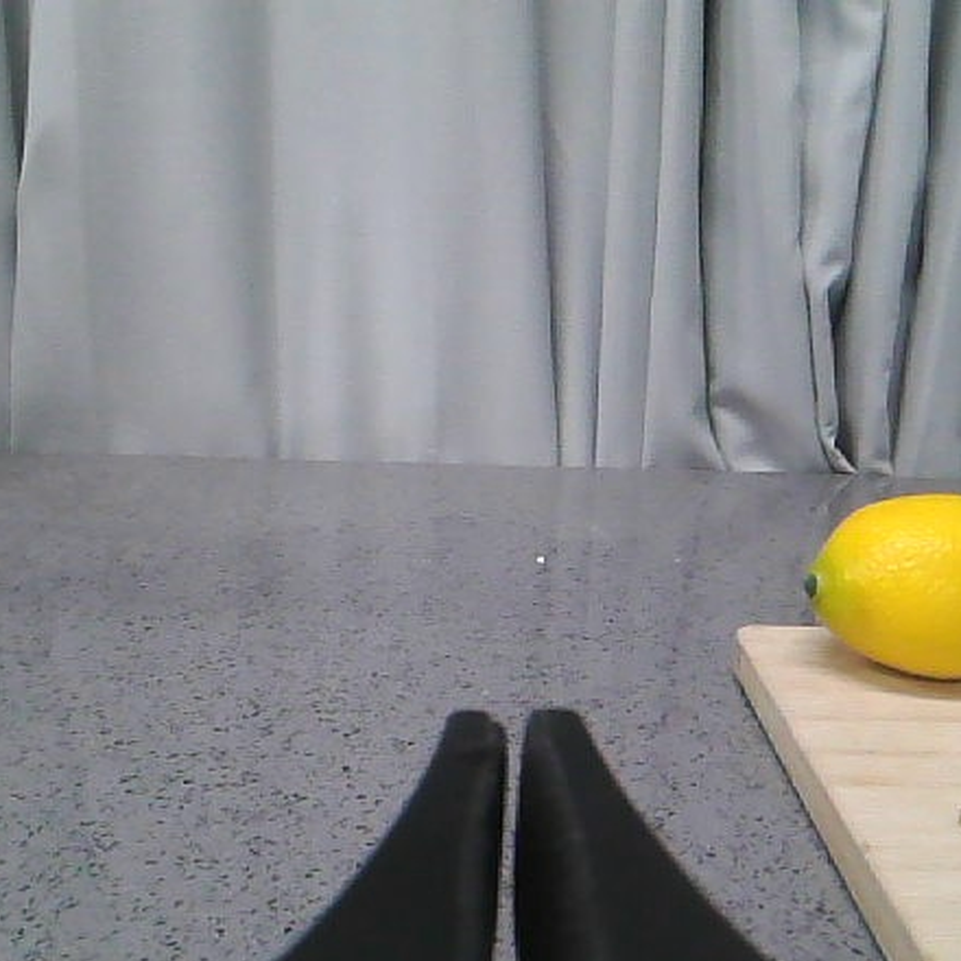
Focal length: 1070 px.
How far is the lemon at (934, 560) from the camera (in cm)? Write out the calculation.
Actual size ≈ 6.4 cm
Edges: (934, 494), (934, 678)
Size in the image = 678 - 494 = 184 px
Depth = focal length * actual size / size in the image = 1070 * 6.4 / 184 = 37.2 cm
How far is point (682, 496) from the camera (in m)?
0.690
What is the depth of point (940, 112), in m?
0.704
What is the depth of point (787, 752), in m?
0.351
